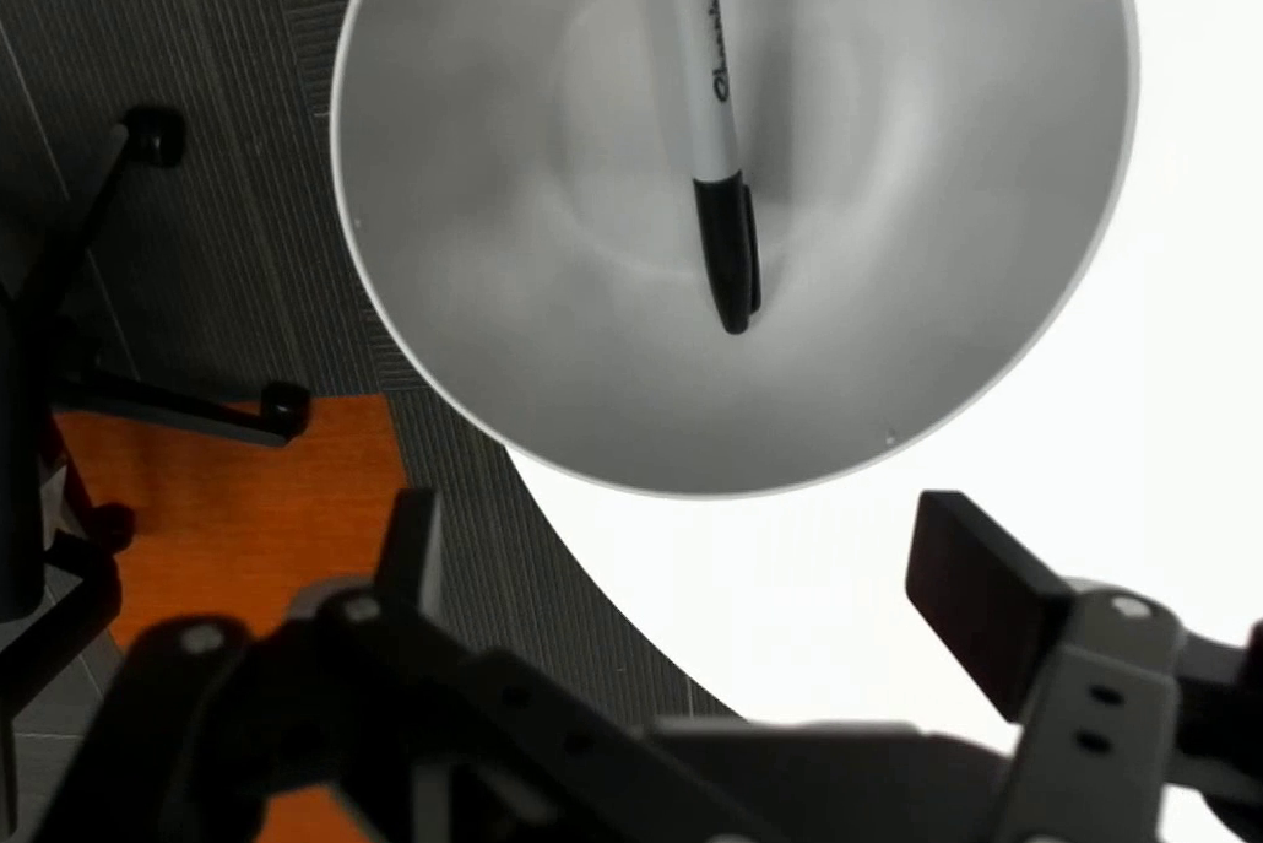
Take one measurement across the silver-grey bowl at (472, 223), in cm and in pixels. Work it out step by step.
Physical size ≈ 16.9 cm
Edges: (346, 238), (1100, 238)
Apparent size = 1100 - 346 = 754 px
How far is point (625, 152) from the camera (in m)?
0.260
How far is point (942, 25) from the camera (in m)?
0.216
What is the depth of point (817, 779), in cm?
8.9
